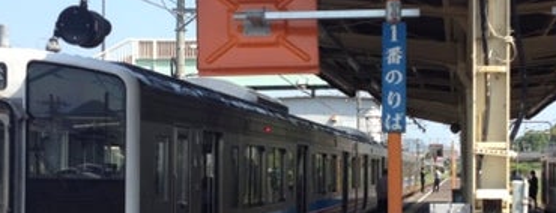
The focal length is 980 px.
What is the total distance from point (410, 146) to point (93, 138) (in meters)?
49.9

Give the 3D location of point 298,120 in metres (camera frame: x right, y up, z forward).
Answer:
(0.33, -0.23, 16.03)

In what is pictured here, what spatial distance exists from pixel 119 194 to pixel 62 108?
80 cm

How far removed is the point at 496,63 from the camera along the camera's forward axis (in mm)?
6349

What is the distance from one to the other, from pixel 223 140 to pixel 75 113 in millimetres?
3241

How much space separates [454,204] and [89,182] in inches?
112

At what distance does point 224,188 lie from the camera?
10.6 meters

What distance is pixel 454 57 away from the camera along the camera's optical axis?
48.2 ft

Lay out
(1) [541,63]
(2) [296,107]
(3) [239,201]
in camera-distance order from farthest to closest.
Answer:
1. (2) [296,107]
2. (1) [541,63]
3. (3) [239,201]

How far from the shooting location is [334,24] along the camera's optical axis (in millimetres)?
12434

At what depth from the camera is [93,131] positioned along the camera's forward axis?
7.56 metres

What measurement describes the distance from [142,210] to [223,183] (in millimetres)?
2932

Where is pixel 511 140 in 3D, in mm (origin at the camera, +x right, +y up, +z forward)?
(1587, -229, 6598)

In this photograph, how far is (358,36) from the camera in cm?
1333

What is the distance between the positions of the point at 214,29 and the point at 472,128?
2.16 metres

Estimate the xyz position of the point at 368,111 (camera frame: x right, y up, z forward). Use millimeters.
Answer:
(4856, -281, 52109)

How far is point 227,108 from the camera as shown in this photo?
35.7ft

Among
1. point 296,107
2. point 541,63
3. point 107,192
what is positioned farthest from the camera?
point 296,107

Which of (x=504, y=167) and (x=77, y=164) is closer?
(x=504, y=167)

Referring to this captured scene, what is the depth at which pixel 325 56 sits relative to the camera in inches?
611

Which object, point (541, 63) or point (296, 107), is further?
point (296, 107)

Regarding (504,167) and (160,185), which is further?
(160,185)

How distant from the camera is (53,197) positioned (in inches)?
293
